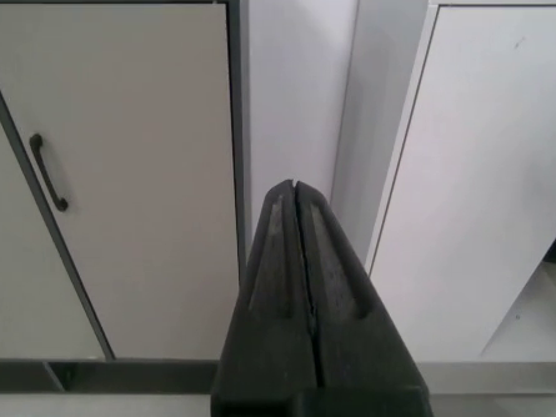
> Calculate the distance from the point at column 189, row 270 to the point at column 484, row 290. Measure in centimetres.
42.0cm
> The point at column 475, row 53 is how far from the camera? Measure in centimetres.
37.1cm
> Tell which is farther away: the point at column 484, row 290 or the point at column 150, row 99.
the point at column 484, row 290
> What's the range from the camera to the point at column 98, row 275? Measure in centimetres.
55.7cm
